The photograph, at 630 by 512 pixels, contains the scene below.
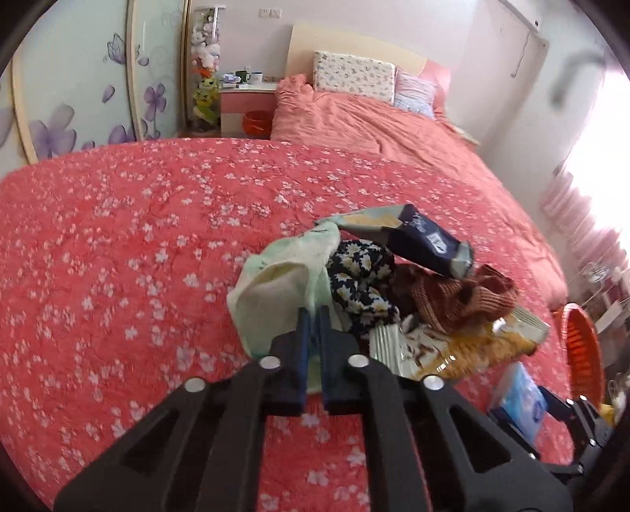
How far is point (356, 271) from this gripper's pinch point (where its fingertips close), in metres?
0.037

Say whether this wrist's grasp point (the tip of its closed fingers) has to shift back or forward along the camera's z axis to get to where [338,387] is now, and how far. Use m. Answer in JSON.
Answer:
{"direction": "back", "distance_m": 0.062}

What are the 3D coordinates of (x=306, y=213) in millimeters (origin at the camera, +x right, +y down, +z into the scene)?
(-7, -42, 226)

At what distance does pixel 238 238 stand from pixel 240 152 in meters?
0.150

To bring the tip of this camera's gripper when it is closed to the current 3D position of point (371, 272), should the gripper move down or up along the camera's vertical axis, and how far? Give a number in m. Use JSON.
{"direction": "up", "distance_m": 0.026}

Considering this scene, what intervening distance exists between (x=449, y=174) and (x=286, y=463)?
121.3 centimetres

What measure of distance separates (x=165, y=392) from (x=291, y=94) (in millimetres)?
1527

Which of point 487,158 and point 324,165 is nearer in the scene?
point 324,165

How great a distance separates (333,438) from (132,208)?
261 mm

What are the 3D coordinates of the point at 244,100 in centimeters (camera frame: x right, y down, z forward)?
(-47.9, -108.7, 137.3)

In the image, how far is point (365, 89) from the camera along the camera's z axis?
1.431m

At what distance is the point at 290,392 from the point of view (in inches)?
2.61

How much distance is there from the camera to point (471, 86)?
154.4 centimetres

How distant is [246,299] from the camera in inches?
4.92

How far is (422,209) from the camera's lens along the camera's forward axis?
272 mm

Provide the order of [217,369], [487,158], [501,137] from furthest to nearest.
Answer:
[487,158] → [501,137] → [217,369]

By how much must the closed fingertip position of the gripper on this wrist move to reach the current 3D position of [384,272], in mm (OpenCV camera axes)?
(42, -26, 8)

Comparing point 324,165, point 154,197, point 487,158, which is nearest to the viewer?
point 154,197

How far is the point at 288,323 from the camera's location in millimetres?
120

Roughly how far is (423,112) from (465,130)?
898 mm

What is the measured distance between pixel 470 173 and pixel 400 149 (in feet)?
1.496

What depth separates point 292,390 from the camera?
6.7cm

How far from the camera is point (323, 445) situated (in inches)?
4.33

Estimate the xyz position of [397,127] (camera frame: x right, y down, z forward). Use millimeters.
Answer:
(503, -775, 1225)

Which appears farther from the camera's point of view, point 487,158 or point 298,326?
point 487,158

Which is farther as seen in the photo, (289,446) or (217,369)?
(217,369)

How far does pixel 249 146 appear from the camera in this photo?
293 mm
